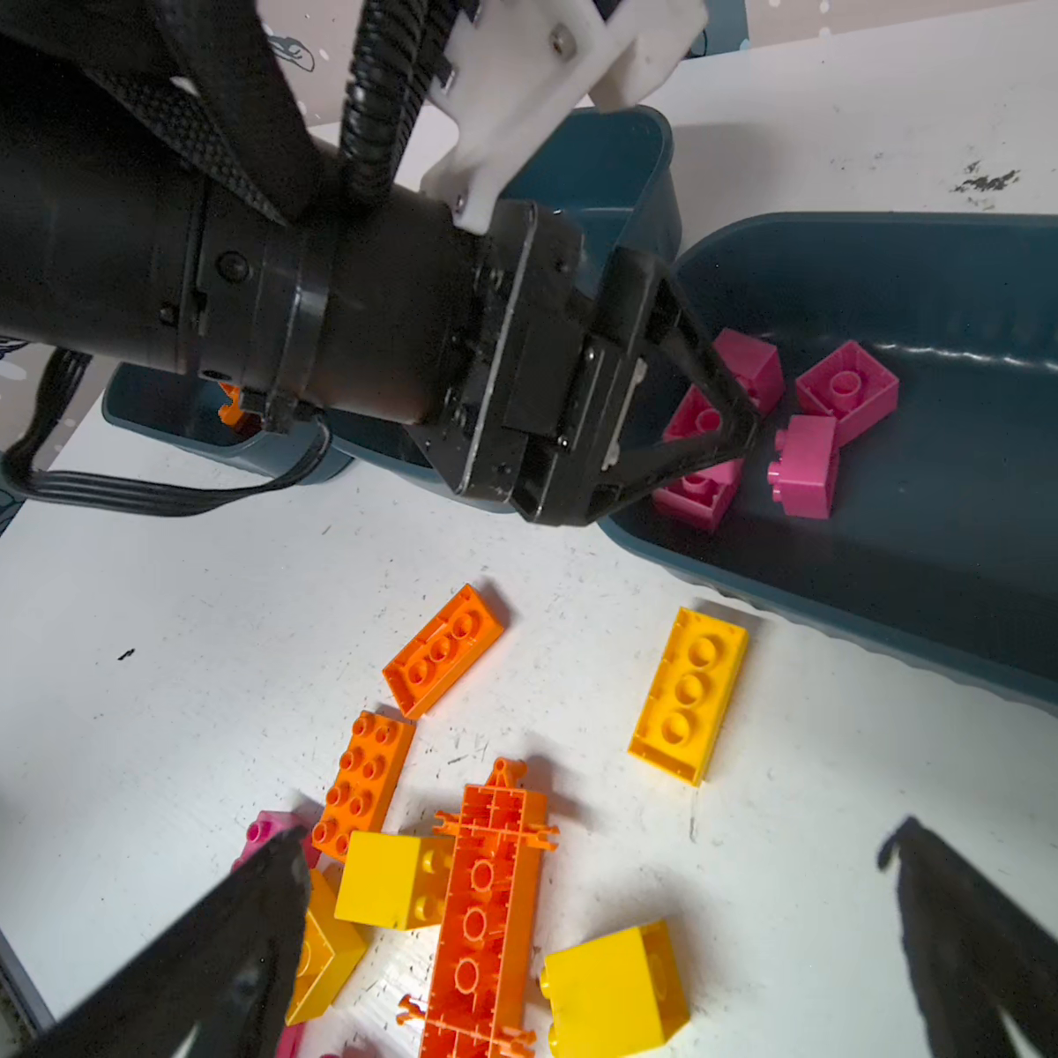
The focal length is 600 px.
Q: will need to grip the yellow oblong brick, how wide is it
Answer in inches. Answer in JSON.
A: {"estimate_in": 1.4}
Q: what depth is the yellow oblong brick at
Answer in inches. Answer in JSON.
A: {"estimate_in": 10.1}
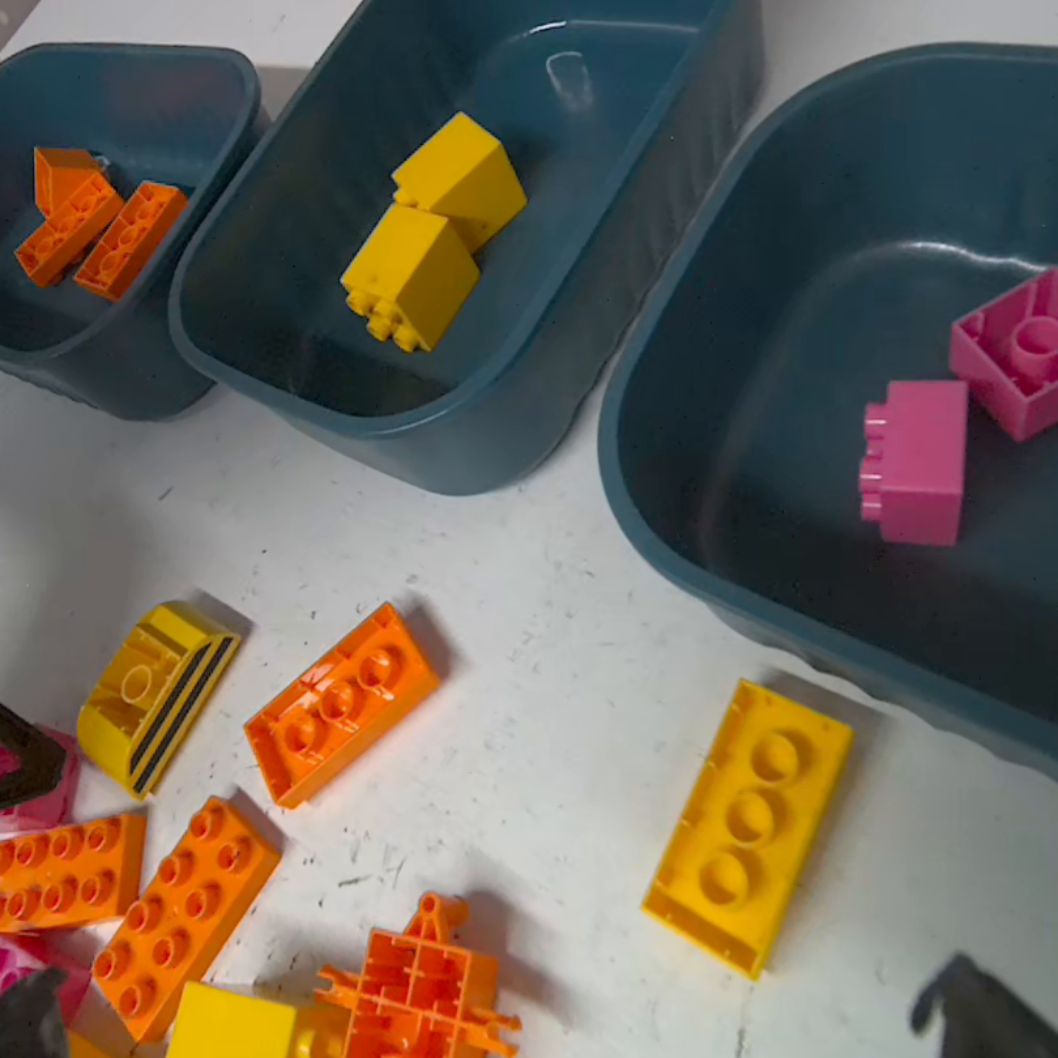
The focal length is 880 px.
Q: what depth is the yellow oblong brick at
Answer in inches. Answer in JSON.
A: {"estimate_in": 9.0}
